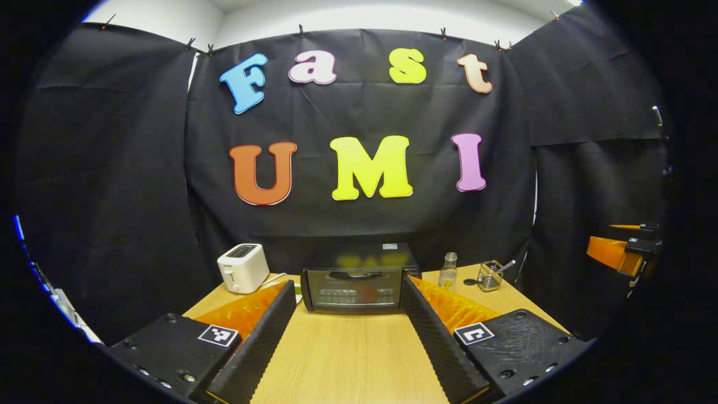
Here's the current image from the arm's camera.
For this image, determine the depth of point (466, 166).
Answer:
897 millimeters.
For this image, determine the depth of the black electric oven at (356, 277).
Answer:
556 millimeters.
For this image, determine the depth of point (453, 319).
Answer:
88 millimeters.
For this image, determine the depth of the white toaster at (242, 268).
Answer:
638 millimeters.
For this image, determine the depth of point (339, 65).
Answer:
813 millimeters.
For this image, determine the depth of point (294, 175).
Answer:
876 millimeters.
